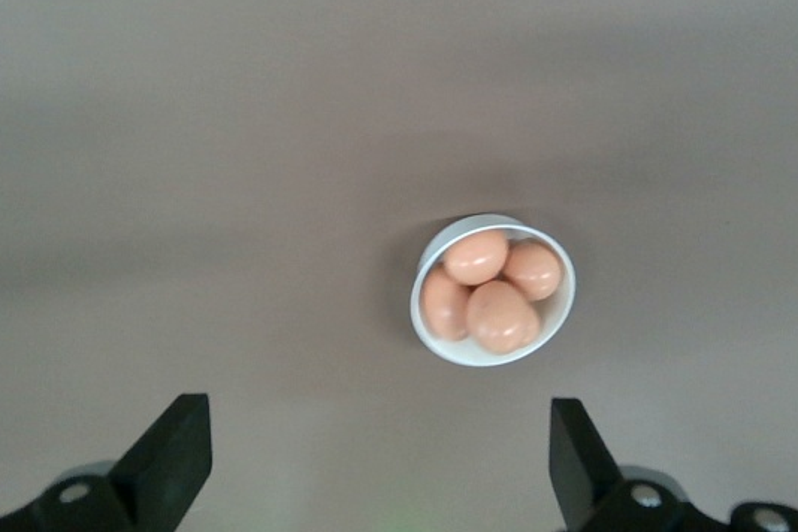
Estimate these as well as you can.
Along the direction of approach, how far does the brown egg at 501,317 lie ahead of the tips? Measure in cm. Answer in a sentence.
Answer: In the pointing direction, the distance still to close between the jaws and the brown egg at 501,317 is 23.1 cm.
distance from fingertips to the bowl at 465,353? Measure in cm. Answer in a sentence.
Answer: The distance separating the bowl at 465,353 from the fingertips is 27.9 cm.
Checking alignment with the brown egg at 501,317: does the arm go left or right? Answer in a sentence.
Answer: Measured against the claw, the brown egg at 501,317 lies right.
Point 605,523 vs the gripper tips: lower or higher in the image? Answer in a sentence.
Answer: In the image, point 605,523 appears lower than the gripper tips.
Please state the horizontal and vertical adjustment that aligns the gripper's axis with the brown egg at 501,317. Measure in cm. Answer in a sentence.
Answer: To line the gripper up with the brown egg at 501,317 in its own frame, it should move 6.7 cm right and 4.9 cm down.
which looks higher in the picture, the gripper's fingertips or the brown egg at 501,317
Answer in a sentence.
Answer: The brown egg at 501,317 is higher in the picture.
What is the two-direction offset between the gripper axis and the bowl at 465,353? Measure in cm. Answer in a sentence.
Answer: The in-plane displacement from the gripper axis to the bowl at 465,353 amounts to 4.5 cm right and 8.6 cm down.
